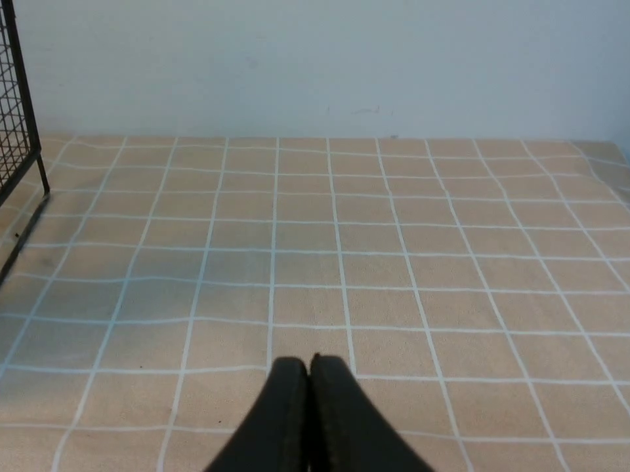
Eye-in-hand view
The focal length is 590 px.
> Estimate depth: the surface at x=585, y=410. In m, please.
0.311
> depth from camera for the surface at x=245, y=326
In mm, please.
350
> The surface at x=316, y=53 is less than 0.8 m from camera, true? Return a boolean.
True
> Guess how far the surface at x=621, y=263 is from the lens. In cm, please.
41.8
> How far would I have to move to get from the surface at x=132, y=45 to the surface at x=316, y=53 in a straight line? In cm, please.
16.1
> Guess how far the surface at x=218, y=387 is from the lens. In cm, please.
31.0
